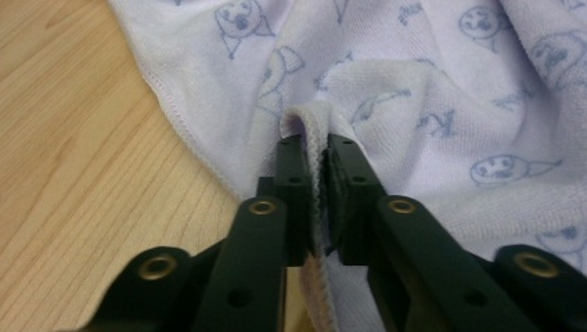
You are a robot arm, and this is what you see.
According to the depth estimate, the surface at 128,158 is 0.12 meters from the camera.
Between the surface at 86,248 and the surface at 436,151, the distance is 0.14 meters.
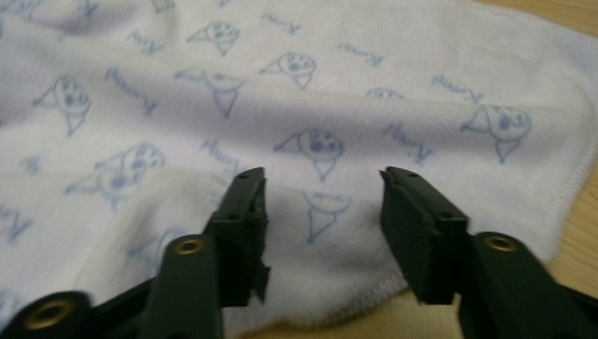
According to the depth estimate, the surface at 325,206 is 0.11 meters from the camera.
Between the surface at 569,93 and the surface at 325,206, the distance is 0.15 meters.
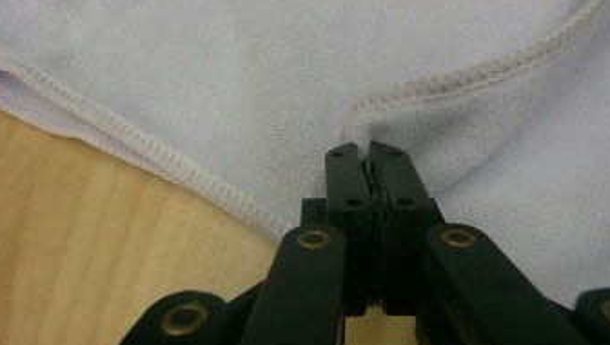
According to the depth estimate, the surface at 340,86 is 0.13 meters from the camera.
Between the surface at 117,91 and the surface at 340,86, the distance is 0.08 meters.
